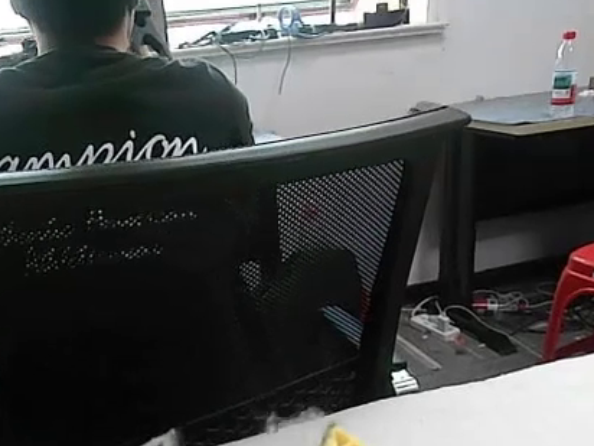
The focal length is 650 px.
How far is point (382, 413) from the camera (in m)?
0.409
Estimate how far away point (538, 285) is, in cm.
223.6
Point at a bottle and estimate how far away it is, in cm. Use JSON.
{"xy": [567, 70], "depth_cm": 176.7}
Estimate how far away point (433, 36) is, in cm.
206.3
